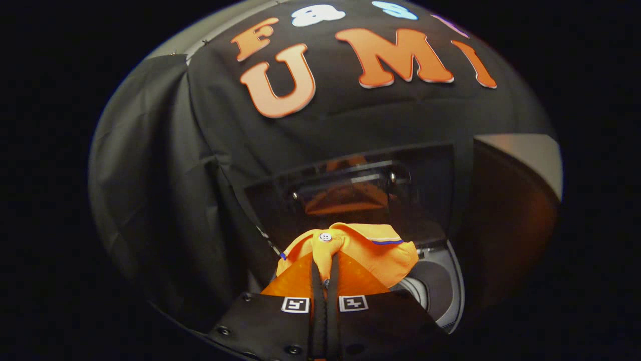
i need the depth for the point at <292, 91>
(Unit: cm) Roughly is fine. Reply in plain English. Answer: The point at <292, 91> lies at roughly 52 centimetres from the camera.
i need the depth for the point at <337, 82>
(Unit: cm) Roughly is fine. Reply in plain English. Answer: From the viewpoint of this photo, the point at <337, 82> is 47 centimetres away.
Work out how far the point at <221, 133> is from the camera's viewpoint. (Unit: cm) Roughly is fine. Reply in plain English. Answer: The range from the camera to the point at <221, 133> is 69 centimetres.
Which one is closer to the lens, the point at <221, 113> or the point at <461, 182>, in this image? Reply in plain English. Answer: Depth-wise, of the point at <221, 113> and the point at <461, 182>, the nearer is the point at <461, 182>.
what depth is the point at <257, 148> at
(Unit: cm) Roughly is fine. Reply in plain English. Answer: Seen from the camera, the point at <257, 148> lies at a depth of 71 centimetres.
What's the depth to the point at <216, 147>? (Unit: cm) Roughly is fine. Reply in plain English. Answer: The z-distance from the camera to the point at <216, 147> is 70 centimetres.
Can you estimate how far the point at <337, 82> is from the point at <216, 147>? (Unit: cm) Roughly is fine. Reply in plain English. Answer: The point at <337, 82> lies at a distance from the point at <216, 147> of about 68 centimetres.
